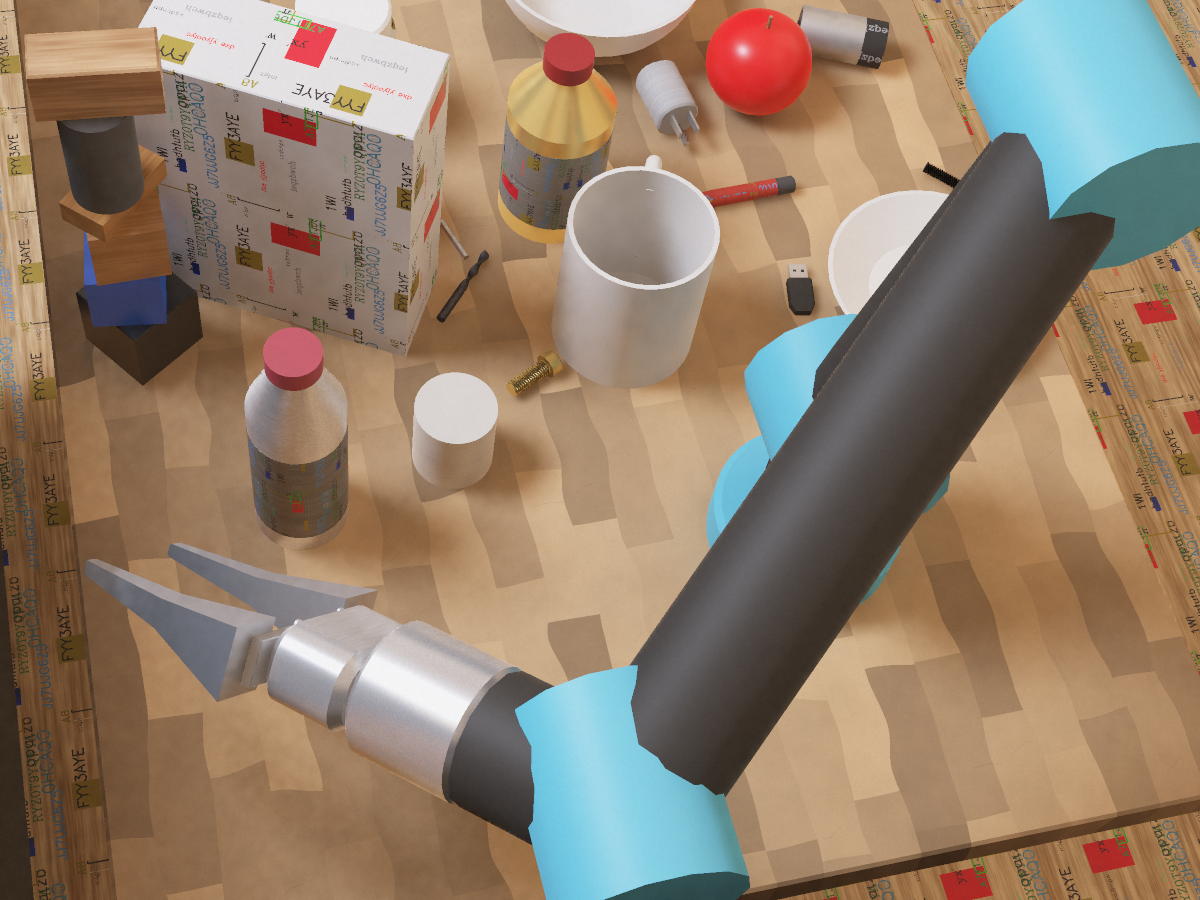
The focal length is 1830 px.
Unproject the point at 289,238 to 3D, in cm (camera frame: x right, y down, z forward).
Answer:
(-17.8, -12.2, 105.4)

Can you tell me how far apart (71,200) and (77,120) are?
6.8 centimetres

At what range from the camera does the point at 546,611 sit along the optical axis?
1.051 metres

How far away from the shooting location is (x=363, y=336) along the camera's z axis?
1120 millimetres

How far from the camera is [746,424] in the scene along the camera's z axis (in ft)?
3.708

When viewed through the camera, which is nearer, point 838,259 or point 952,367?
point 952,367

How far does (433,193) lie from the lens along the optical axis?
3.464 ft

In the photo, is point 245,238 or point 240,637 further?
point 245,238

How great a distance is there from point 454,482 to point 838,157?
0.371m

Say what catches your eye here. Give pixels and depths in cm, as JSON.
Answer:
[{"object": "mug", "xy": [634, 247], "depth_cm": 115.1}]

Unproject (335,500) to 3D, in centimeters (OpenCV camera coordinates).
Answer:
(-14.8, 2.8, 102.3)

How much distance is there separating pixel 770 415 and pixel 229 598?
321mm

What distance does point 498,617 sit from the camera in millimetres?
1046

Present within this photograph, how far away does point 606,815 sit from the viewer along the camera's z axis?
749mm

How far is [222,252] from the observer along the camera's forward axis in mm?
1084

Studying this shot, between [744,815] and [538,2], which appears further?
[538,2]

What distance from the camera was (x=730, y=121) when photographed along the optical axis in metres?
1.253

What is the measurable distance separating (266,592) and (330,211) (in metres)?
0.235
